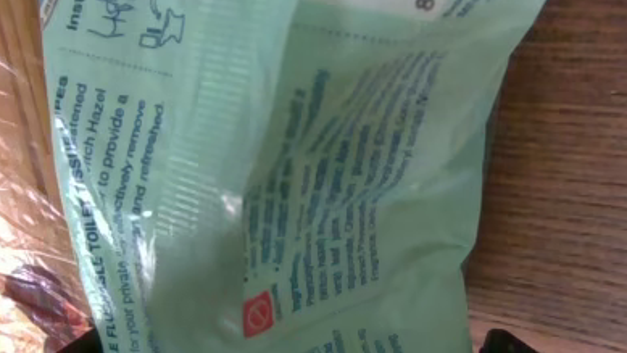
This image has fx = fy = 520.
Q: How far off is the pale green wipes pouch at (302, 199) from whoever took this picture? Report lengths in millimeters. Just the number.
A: 71
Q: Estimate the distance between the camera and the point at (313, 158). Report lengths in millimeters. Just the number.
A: 69
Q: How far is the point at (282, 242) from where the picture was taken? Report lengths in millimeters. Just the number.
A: 71
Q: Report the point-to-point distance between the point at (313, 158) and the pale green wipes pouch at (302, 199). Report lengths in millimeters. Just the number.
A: 6
